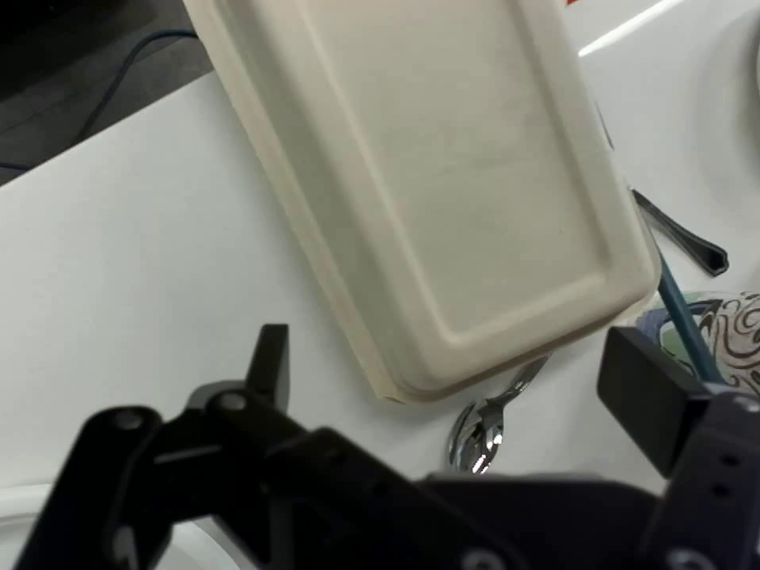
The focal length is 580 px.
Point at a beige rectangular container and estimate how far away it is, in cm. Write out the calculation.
Pixel: (457, 181)
Edge pixels: (285, 210), (583, 82)
Size in the image = sqrt((583 - 285)^2 + (210 - 82)^2) = 324 px
Real size: about 13.5 cm
Depth = focal length * real size / size in the image = 580 * 13.5 / 324 = 24.2 cm
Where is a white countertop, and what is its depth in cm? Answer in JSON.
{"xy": [124, 260], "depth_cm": 29.0}
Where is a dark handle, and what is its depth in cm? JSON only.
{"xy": [682, 233], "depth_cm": 38.3}
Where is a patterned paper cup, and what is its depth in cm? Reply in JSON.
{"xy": [758, 341], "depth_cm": 28.8}
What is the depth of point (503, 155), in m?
0.23
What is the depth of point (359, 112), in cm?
23.0
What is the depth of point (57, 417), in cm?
28.8
